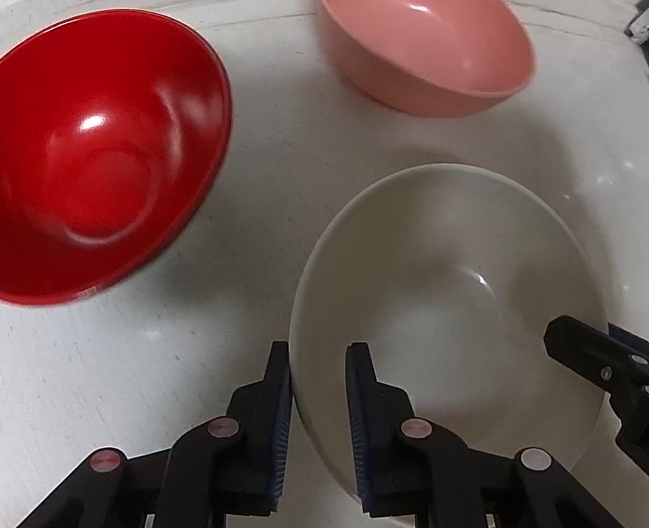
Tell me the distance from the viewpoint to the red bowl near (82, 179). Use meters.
0.143
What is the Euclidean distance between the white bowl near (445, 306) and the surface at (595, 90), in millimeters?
275
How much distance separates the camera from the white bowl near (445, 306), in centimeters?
16.7
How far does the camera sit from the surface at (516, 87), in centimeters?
16.1
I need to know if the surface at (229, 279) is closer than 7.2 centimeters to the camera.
No
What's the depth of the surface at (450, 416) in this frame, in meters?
0.153
